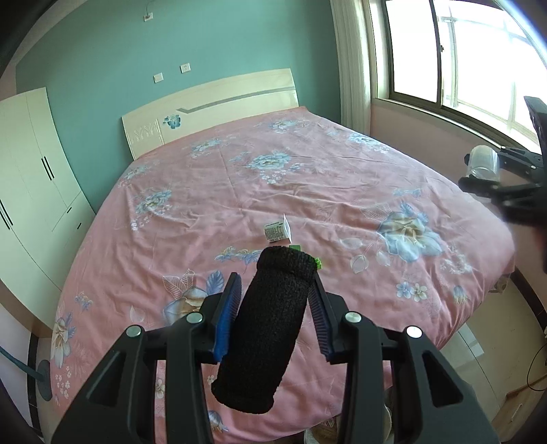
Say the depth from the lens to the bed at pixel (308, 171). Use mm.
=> 862 mm
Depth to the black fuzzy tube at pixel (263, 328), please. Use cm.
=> 8.3 cm
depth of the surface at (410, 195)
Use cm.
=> 63.2 cm
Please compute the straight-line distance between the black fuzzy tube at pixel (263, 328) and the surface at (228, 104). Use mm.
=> 2120 mm
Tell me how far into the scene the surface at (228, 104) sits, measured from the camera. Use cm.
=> 174.6 cm
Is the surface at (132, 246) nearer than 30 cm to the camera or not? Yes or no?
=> No
